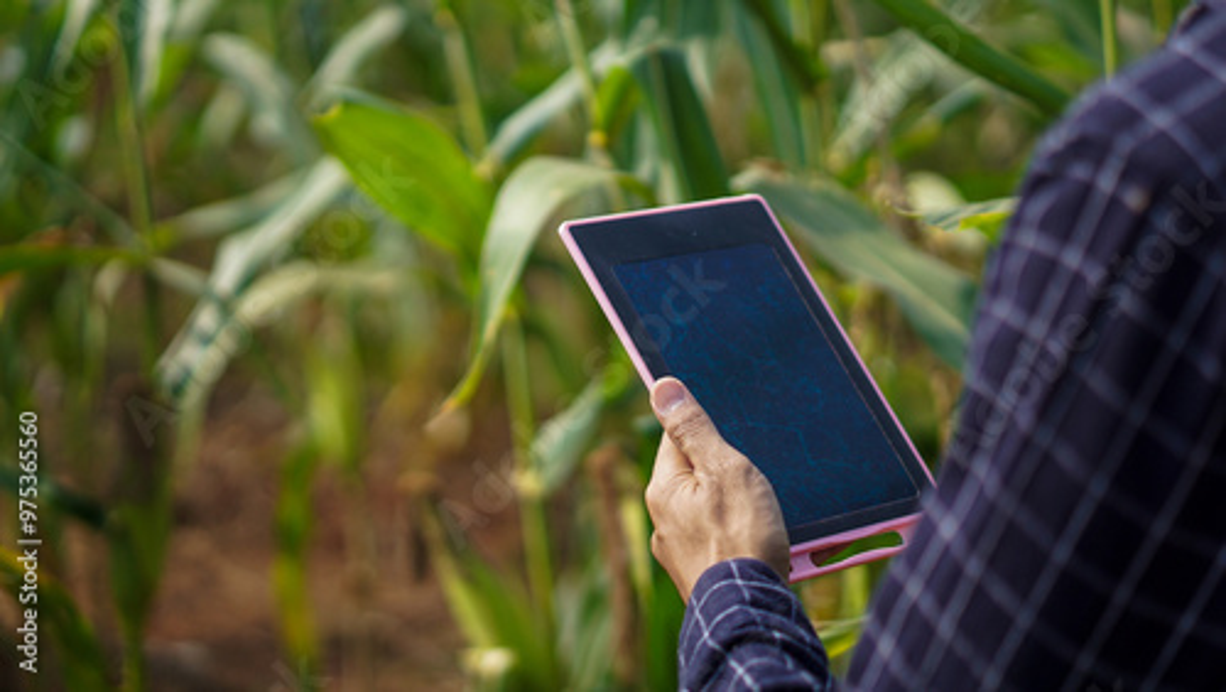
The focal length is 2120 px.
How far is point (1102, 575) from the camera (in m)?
0.885
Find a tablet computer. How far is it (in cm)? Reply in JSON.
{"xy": [761, 366], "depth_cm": 115.3}
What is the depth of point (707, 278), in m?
1.175
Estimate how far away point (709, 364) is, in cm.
114.4
